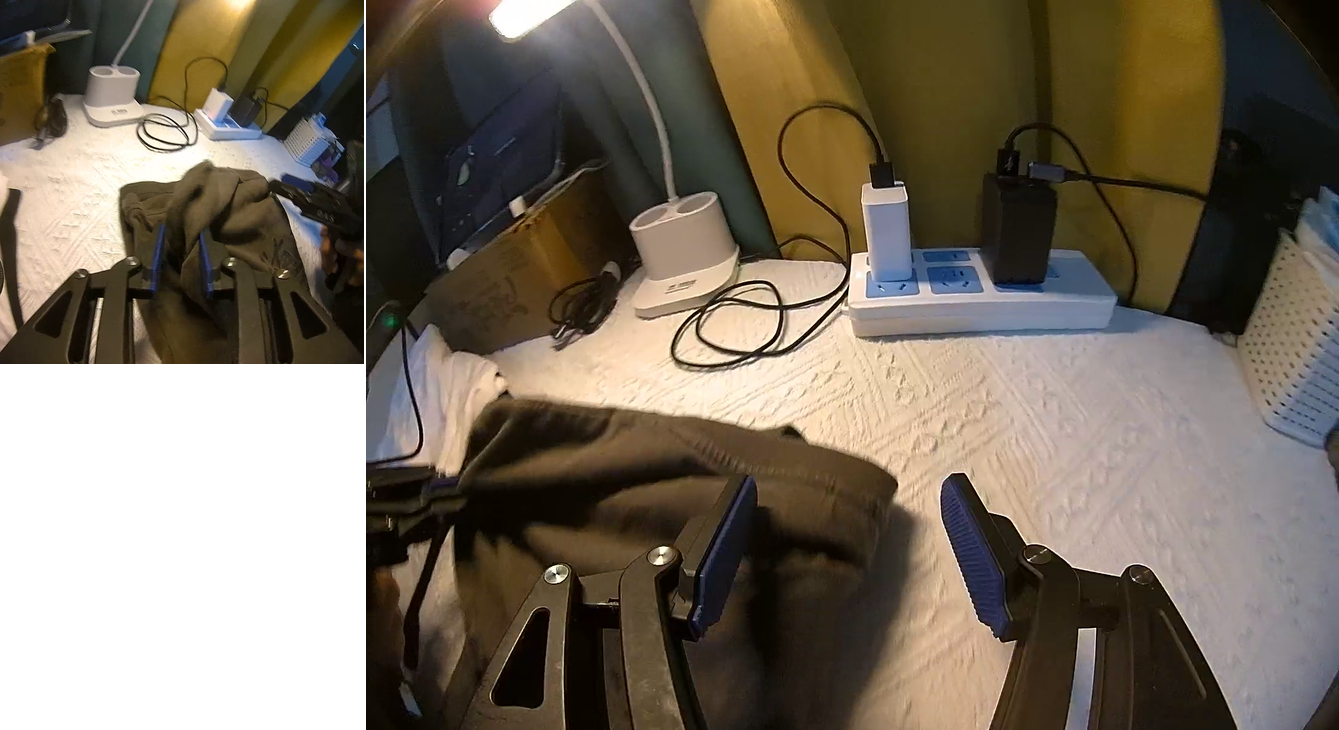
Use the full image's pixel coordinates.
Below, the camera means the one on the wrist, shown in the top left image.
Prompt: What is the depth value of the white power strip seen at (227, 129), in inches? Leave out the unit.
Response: 13.1

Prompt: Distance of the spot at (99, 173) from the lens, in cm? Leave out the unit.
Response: 19.2

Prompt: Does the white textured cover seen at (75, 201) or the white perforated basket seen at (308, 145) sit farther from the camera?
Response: white perforated basket

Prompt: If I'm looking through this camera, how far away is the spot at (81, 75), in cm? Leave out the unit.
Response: 23.1

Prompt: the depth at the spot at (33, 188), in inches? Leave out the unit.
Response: 5.6

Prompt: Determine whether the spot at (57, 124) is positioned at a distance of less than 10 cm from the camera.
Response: No

